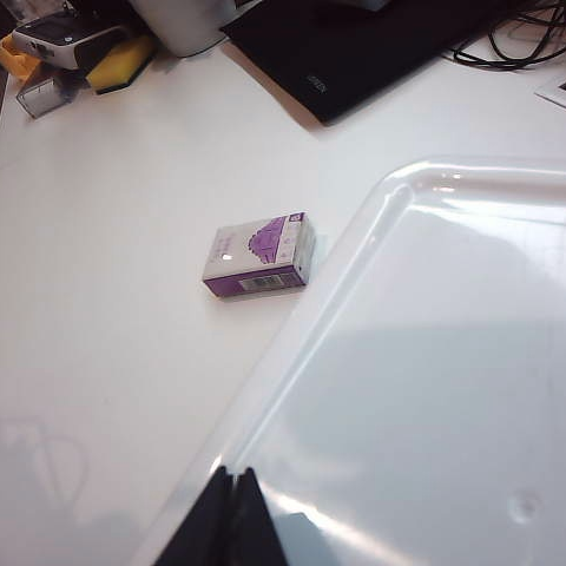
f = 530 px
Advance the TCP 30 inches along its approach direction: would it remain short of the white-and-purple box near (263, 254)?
No.
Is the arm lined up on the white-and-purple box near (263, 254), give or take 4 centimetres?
No.
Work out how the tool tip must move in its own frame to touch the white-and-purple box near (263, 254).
0.5 inches left, 4.0 inches down and 10.7 inches forward.
